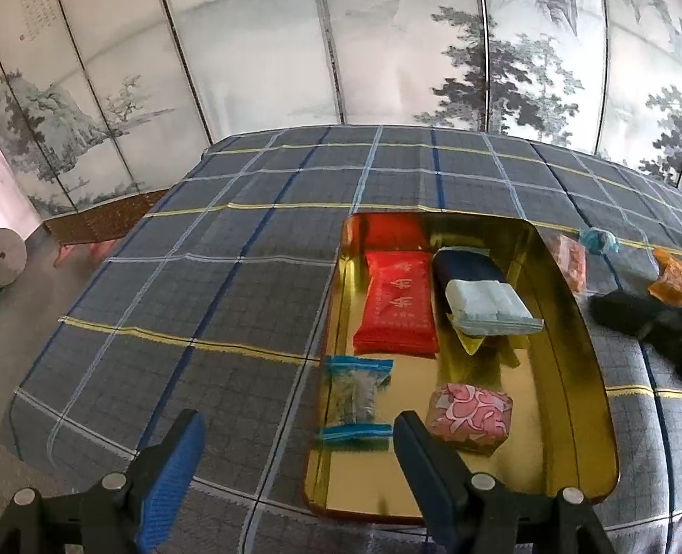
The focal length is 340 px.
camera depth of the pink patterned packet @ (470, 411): 17.4cm
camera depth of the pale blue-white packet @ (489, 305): 20.7cm
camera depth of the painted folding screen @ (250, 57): 92.2cm
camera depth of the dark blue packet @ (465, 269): 25.7cm
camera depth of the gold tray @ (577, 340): 18.8cm
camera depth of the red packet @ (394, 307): 25.0cm
